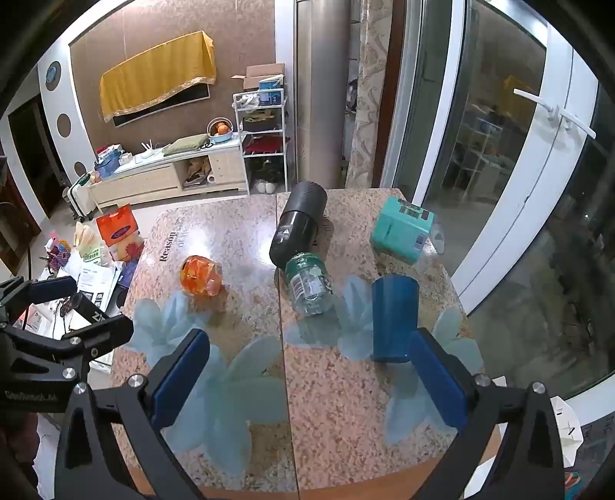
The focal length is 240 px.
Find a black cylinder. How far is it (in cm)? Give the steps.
Pixel: (304, 209)
Edges: (279, 219), (316, 232)
Span in the image = sqrt((316 - 279)**2 + (232 - 219)**2) = 39 px
Actual span ~ 6.8 cm
Depth = focal length * actual span / span in the image = 240 * 6.8 / 39 = 41.8 cm
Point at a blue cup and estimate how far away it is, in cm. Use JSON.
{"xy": [394, 292], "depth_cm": 31.1}
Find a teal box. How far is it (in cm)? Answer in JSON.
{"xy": [402, 228], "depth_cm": 36.5}
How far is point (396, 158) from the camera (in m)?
1.445
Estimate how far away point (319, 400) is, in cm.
28.0
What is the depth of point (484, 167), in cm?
154.8
